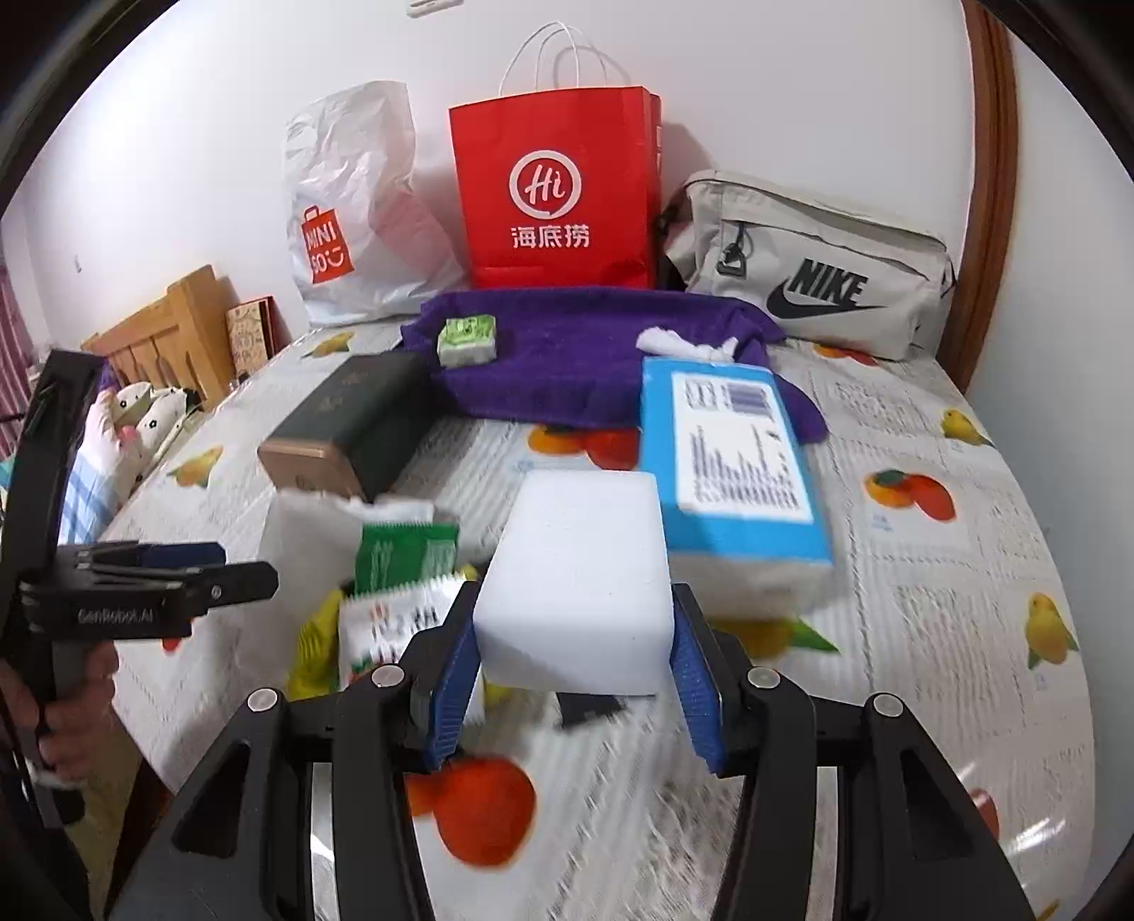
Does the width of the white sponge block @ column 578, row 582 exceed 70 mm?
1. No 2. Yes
1
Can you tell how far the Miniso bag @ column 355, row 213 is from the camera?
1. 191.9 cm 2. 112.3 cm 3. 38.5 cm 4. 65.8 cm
3
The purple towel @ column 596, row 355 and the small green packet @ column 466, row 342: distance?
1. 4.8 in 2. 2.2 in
1
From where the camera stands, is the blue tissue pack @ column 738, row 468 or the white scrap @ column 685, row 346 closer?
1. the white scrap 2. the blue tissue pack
2
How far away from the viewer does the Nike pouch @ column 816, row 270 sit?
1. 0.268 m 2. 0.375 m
2
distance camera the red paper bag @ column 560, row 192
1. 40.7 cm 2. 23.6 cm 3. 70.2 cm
1
